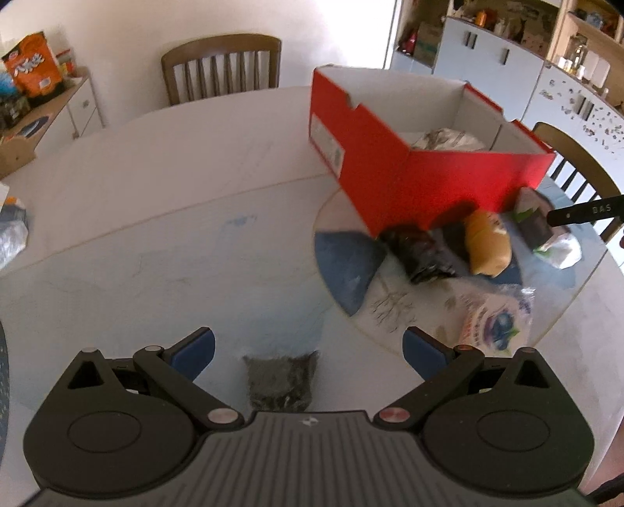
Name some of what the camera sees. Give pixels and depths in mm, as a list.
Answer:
- small dark pouch [279,380]: 182 mm
- orange pouch [488,244]: 246 mm
- dark wrapper [419,252]: 241 mm
- blueberry-printed bag [493,322]: 191 mm

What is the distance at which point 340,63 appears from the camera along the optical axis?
1116mm

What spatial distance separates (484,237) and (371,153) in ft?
0.45

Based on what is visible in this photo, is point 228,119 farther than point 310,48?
No

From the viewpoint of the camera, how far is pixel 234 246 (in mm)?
270

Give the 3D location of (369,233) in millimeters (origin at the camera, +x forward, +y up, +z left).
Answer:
(292, 26, -62)

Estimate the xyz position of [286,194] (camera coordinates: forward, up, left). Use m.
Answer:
(0.319, 0.073, 0.025)

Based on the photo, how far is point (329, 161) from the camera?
34.5 centimetres

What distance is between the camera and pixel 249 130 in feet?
1.32

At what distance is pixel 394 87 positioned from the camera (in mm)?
364

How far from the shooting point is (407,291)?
0.829ft

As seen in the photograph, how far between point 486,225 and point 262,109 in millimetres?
391

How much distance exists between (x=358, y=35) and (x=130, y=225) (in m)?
1.29

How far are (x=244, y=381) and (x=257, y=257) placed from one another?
0.372 ft

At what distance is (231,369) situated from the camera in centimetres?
20.1

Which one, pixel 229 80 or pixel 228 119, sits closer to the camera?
pixel 228 119

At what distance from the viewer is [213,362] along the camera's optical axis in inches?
8.00

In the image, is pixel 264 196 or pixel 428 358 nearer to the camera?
pixel 428 358
